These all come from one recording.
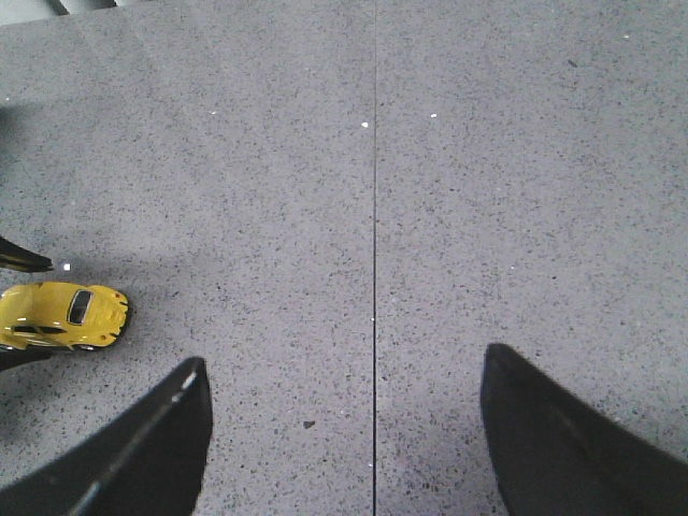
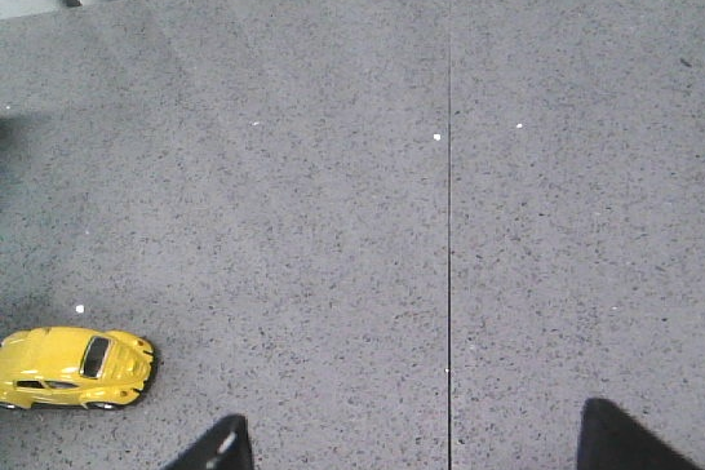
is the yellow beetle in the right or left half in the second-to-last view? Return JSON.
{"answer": "left"}
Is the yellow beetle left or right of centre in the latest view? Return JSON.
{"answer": "left"}
